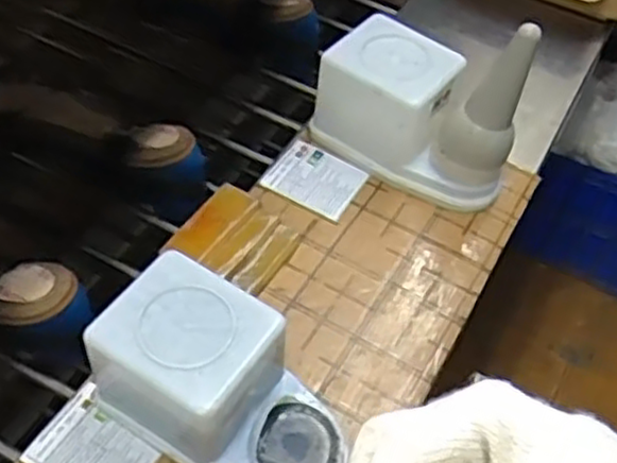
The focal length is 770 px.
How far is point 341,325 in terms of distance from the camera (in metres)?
0.662

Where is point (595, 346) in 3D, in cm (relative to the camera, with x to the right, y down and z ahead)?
(59.9, 24.1, 160.3)

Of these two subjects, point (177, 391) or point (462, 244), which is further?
point (462, 244)

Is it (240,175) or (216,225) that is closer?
(216,225)

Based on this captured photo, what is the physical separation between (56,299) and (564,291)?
131.4cm

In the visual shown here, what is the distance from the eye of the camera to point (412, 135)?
2.357 feet

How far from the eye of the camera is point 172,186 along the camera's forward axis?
777mm

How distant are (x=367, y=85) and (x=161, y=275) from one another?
279 mm

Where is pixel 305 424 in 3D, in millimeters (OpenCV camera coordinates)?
(-2, 144, 577)

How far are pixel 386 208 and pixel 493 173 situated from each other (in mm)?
107

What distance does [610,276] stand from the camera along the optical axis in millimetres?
1673

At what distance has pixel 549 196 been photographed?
61.67 inches

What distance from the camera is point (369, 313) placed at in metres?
0.671

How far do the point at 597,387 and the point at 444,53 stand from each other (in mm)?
1106

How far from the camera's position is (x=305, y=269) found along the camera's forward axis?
69.6 cm

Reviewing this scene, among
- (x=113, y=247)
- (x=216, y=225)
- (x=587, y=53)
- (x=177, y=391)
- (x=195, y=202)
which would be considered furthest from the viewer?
(x=113, y=247)

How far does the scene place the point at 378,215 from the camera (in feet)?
2.446

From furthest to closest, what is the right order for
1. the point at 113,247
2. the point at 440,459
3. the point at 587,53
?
1. the point at 113,247
2. the point at 587,53
3. the point at 440,459

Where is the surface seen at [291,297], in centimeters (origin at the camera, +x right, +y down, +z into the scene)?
(-1.5, 5.8, 67.7)

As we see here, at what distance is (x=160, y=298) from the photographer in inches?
21.31

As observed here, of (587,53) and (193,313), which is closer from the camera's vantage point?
(193,313)

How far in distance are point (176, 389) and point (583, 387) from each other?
1304mm

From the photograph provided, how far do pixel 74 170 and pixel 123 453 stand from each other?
0.318m
